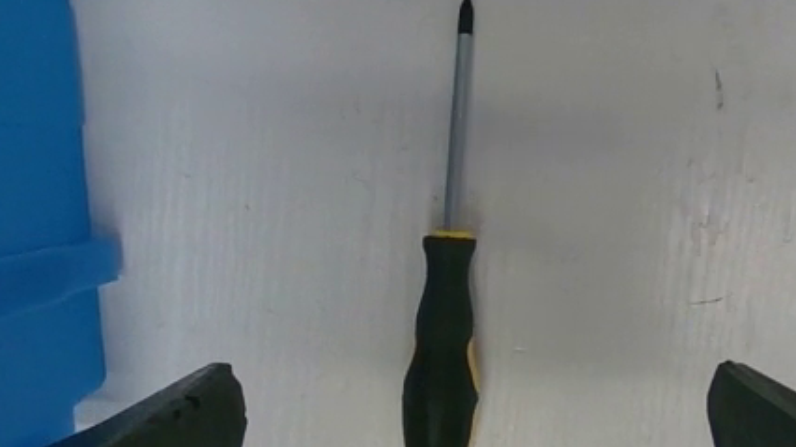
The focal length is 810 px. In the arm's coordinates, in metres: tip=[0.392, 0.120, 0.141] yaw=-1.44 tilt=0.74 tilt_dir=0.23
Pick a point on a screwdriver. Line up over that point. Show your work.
Screwdriver: pixel (441, 373)
Going straight down, the gripper lands at: (516, 279)
Offset right in the image ≈ -0.023 m
Offset up in the image ≈ -0.027 m
Image right, in the arm's axes = (cos(yaw), sin(yaw)) = (cos(-1.44), sin(-1.44)) = (0.130, -0.991)
Image up, in the arm's axes = (-sin(yaw), cos(yaw)) = (0.991, 0.130)
Move = offset right × image right + offset up × image up = -0.023 × (0.130, -0.991) + (-0.027) × (0.991, 0.130) = (-0.030, 0.019) m
Target = tip + move = (0.392, 0.120) + (-0.030, 0.019) = (0.362, 0.139) m
Length of the move = √((-0.030)² + 0.019²) = 0.036 m
Lined up already (within 0.02 m)? 0.036 ≥ 0.02, so no
